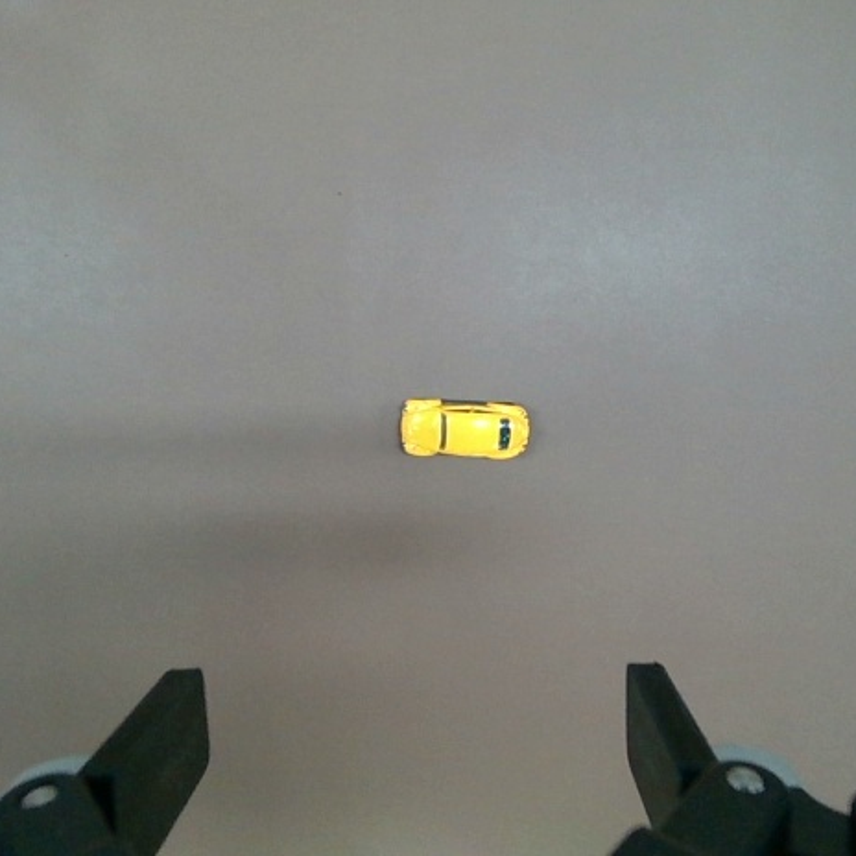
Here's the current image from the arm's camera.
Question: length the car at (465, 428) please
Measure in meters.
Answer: 0.106 meters

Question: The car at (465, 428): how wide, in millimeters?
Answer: 43 millimeters

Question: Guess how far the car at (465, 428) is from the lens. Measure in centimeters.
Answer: 56.7 centimeters

